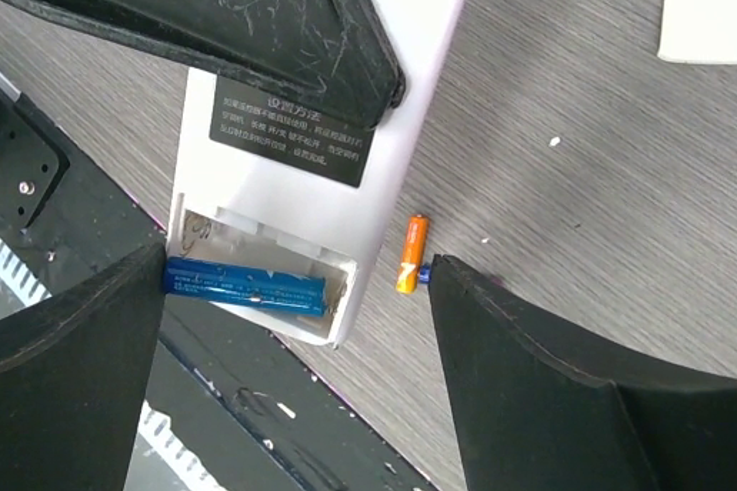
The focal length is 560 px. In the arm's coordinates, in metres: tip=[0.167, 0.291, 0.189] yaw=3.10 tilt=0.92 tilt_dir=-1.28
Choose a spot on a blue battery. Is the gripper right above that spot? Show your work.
Blue battery: at (253, 287)
Going straight down, the gripper lands at: (297, 261)
Offset right in the picture ≈ -0.005 m
Offset up in the picture ≈ -0.005 m
Picture right, in the arm's axes = (cos(yaw), sin(yaw)) = (cos(3.10), sin(3.10)) = (-0.999, 0.042)
Picture up, in the arm's axes = (-sin(yaw), cos(yaw)) = (-0.042, -0.999)
Move = offset right * picture right + offset up * picture up = -0.005 * (-0.999, 0.042) + (-0.005) * (-0.042, -0.999) = (0.005, 0.005) m
Target = tip + move = (0.167, 0.291) + (0.005, 0.005) = (0.172, 0.296) m
Distance to move = sqrt(0.005^2 + 0.005^2) = 0.007 m
Lined up (within 0.02 m)? 0.007 < 0.02, so yes
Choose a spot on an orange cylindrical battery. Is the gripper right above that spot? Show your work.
Orange cylindrical battery: at (414, 243)
Going straight down, the gripper lands at: (297, 261)
Offset right in the picture ≈ -0.002 m
Offset up in the picture ≈ -0.012 m, ignoring height (the point only appears above the landing spot because of the viewpoint)
Picture right, in the arm's axes = (cos(yaw), sin(yaw)) = (cos(3.10), sin(3.10)) = (-0.999, 0.042)
Picture up, in the arm's axes = (-sin(yaw), cos(yaw)) = (-0.042, -0.999)
Move = offset right * picture right + offset up * picture up = -0.002 * (-0.999, 0.042) + (-0.012) * (-0.042, -0.999) = (0.003, 0.012) m
Target = tip + move = (0.167, 0.291) + (0.003, 0.012) = (0.170, 0.303) m
Distance to move = sqrt(0.003^2 + 0.012^2) = 0.012 m
Lined up (within 0.02 m)? 0.012 < 0.02, so yes
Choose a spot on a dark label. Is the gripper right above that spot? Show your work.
Dark label: at (253, 122)
Going straight down, the gripper lands at: (297, 261)
Offset right in the picture ≈ 0.001 m
Offset up in the picture ≈ 0.034 m
Picture right, in the arm's axes = (cos(yaw), sin(yaw)) = (cos(3.10), sin(3.10)) = (-0.999, 0.042)
Picture up, in the arm's axes = (-sin(yaw), cos(yaw)) = (-0.042, -0.999)
Move = offset right * picture right + offset up * picture up = 0.001 * (-0.999, 0.042) + 0.034 * (-0.042, -0.999) = (-0.002, -0.034) m
Target = tip + move = (0.167, 0.291) + (-0.002, -0.034) = (0.165, 0.257) m
Distance to move = sqrt((-0.002)^2 + (-0.034)^2) = 0.034 m
Lined up (within 0.02 m)? 0.034 >= 0.02, so no
